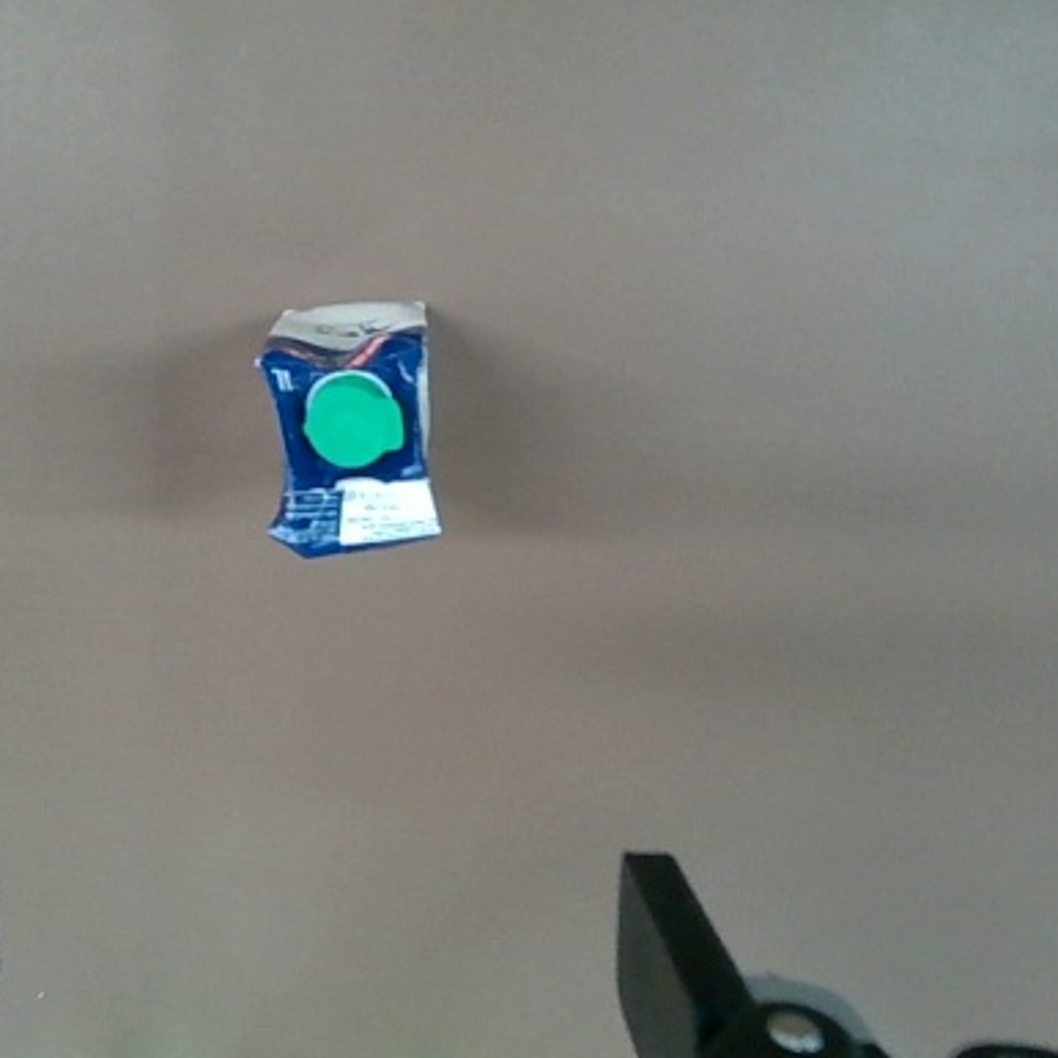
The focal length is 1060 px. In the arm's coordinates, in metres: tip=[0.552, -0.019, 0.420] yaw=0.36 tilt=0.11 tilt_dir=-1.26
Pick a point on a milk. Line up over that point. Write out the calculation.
Milk: at (349, 434)
Spot straight below the gripper: (354, 516)
Error right in the image ≈ -0.002 m
Error up in the image ≈ 0.029 m
Image right, in the arm's axes = (cos(yaw), sin(yaw)) = (cos(0.36), sin(0.36)) = (0.936, 0.352)
Image up, in the arm's axes = (-sin(yaw), cos(yaw)) = (-0.352, 0.936)
Move = error right × image right + error up × image up = -0.002 × (0.936, 0.352) + 0.029 × (-0.352, 0.936) = (-0.012, 0.026) m
New position = tip + move = (0.552, -0.019) + (-0.012, 0.026) = (0.540, 0.007) m
Distance to move = √((-0.012)² + 0.026²) = 0.029 m
Lined up to begin with (within 0.02 m)? 0.029 ≥ 0.02, so no
